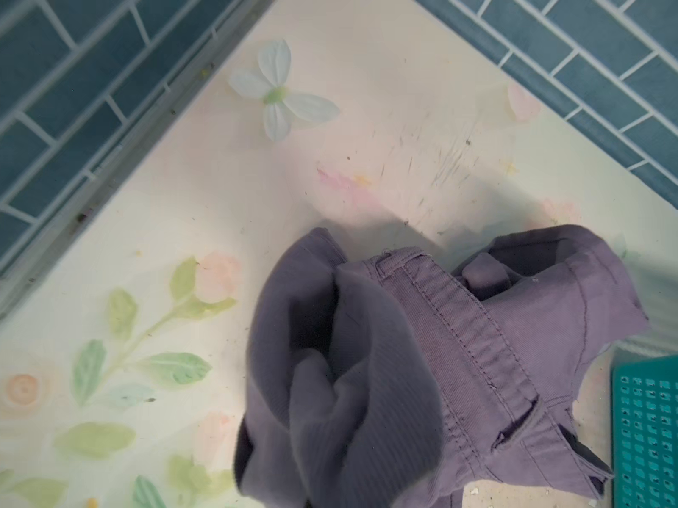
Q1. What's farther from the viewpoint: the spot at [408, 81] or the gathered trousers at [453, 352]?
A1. The spot at [408, 81] is more distant.

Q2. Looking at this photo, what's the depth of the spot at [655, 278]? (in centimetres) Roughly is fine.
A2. Maybe 38 cm.

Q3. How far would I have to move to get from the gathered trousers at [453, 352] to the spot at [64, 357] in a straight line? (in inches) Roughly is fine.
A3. That's roughly 12 in.

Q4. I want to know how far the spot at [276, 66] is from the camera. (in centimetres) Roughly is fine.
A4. 32 cm from the camera.

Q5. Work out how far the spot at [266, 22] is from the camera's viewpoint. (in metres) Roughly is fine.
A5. 0.33 m or so.

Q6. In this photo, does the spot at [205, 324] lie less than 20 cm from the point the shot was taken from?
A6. No.

